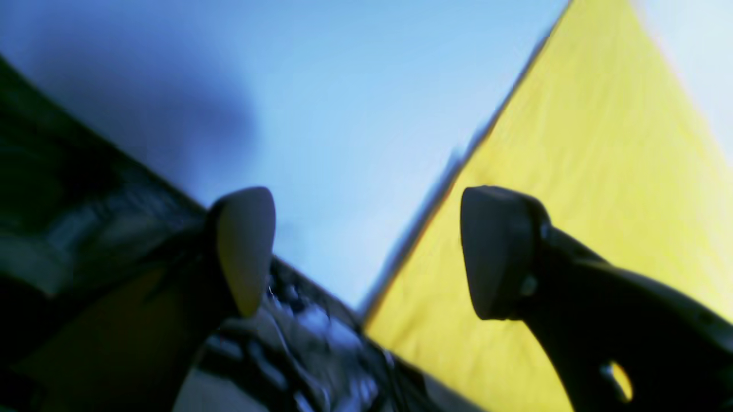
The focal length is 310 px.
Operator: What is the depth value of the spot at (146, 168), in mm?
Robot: 175 mm
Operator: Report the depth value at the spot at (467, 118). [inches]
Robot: 9.4 in
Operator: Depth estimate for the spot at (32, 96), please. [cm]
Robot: 16.1 cm
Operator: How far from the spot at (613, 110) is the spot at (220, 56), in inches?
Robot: 13.1 in
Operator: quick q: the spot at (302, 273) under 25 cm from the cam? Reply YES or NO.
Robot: YES
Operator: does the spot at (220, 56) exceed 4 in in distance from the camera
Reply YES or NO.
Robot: YES
